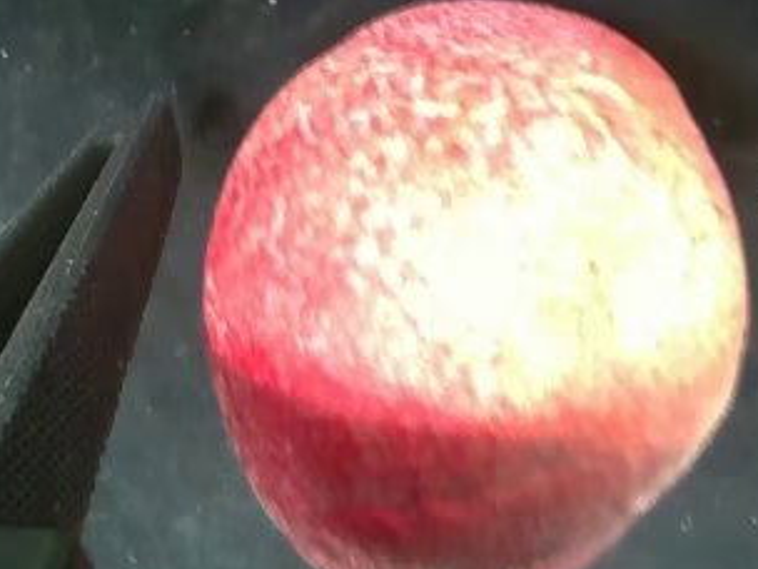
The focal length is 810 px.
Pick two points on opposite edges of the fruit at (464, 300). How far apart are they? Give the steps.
Real size ~ 5.6 cm
Endpoints: (205, 300), (744, 300)
Size in pixels = 744 - 205 = 539 px
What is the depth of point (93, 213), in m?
0.098
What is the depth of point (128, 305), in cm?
10.5
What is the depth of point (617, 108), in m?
0.081
